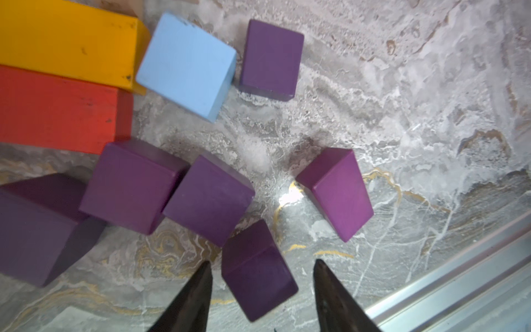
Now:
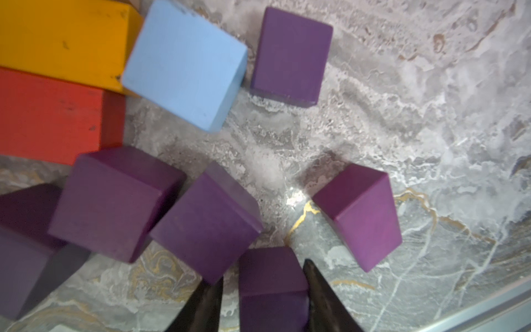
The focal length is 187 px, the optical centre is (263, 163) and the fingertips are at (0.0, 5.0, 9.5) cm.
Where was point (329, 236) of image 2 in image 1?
[311, 211]
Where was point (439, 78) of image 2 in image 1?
[394, 75]
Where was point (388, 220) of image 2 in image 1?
[358, 191]
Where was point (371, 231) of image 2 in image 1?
[344, 202]
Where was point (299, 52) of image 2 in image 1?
[278, 55]
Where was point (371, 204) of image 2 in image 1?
[343, 177]
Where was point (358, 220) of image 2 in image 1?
[333, 191]
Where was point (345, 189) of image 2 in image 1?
[320, 165]
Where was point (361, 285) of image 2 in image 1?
[342, 254]
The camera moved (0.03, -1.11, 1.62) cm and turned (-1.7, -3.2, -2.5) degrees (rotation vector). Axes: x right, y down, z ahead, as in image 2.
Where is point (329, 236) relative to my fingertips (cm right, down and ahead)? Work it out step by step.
Same point in image 1: (311, 211)
Lens distortion: small
Without the rotation = (311, 211) rotated by (1.7, 3.2, 2.5) degrees = (320, 208)
Parallax in y = 208 − 236 = -28 px
Pixels from centre = 208 − 163 = 45 px
Depth = (focal length × move down − pixels from centre × move ahead) ÷ parallax = (187 × (-1.11) − 45 × 1.62) ÷ (-28) = (-207.57 − 72.9) ÷ (-28) = -280.47 ÷ (-28) = 10.0 cm
Right of the camera ≈ 3.5 cm
Down from the camera ≈ 3.7 cm
Offset = (right, down, depth) − fingertips = (3.5, 3.7, 10.0) − (0.0, 5.0, 9.5) = (3.5, -1.3, 0.5) cm
Between the fingers? maybe
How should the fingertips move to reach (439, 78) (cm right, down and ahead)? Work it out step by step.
Same point in image 1: (394, 75)
Lens distortion: small
Without the rotation = (394, 75) rotated by (1.7, 3.2, 2.5) degrees = (416, 71)
Parallax in x = 416 − 439 = -23 px
Pixels from centre = 416 − 263 = 153 px
Depth = (focal length × move right − pixels from centre × move ahead) ÷ parallax = (187 × 0.03 − 153 × 1.62) ÷ (-23) = (5.61 − 247.86) ÷ (-23) = -242.25 ÷ (-23) = 10.5 cm
Right of the camera ≈ 10.0 cm
Down from the camera ≈ -4.5 cm
Offset = (right, down, depth) − fingertips = (10.0, -4.5, 10.5) − (0.0, 5.0, 9.5) = (10.0, -9.5, 1.0) cm
Between the fingers? no
